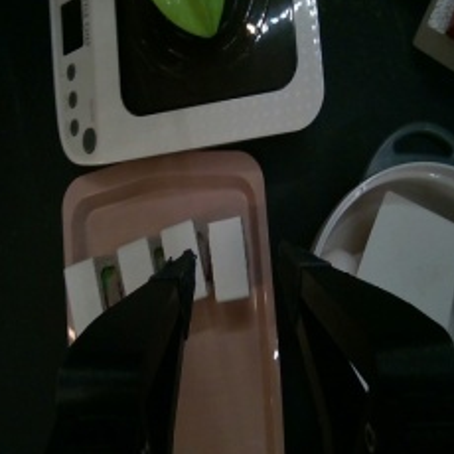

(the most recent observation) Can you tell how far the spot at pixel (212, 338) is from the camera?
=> around 229 millimeters
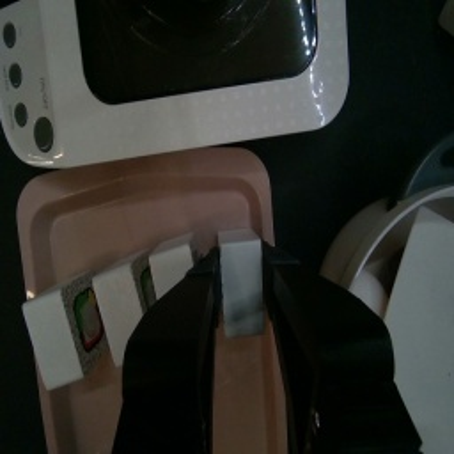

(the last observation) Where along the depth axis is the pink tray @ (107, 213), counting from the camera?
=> around 180 millimeters
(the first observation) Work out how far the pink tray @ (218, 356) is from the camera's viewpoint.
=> around 228 millimeters
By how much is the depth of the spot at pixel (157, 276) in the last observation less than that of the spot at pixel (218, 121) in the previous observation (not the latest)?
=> 61 millimeters
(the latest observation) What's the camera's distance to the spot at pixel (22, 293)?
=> around 184 millimeters
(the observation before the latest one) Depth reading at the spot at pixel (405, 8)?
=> around 223 millimeters
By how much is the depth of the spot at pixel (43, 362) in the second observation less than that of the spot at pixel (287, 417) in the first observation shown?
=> 76 millimeters
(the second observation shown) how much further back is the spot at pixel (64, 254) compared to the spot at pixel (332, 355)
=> around 110 millimeters
